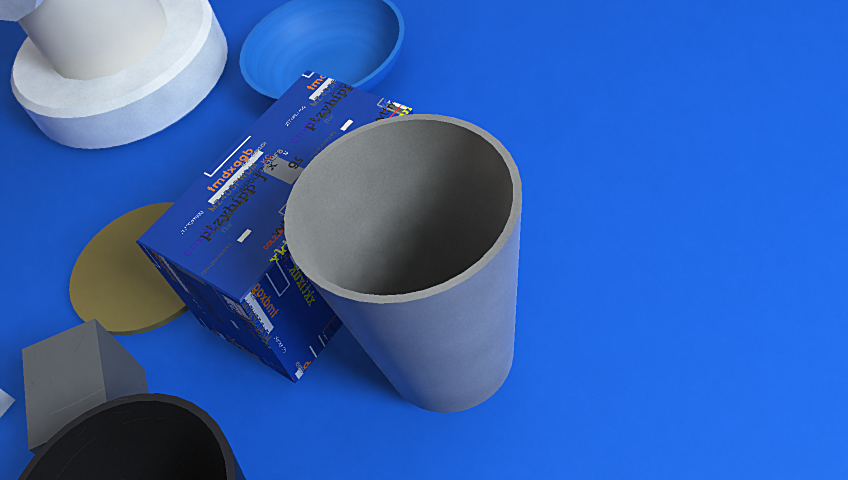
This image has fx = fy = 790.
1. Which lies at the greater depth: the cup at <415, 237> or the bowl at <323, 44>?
The bowl.
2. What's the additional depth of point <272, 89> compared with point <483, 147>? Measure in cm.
Roughly 19.3 centimeters farther from the camera.
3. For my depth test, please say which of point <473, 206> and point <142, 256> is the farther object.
Point <142, 256>, it's more distant.
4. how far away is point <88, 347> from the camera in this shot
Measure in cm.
It's 34.4 centimeters away.
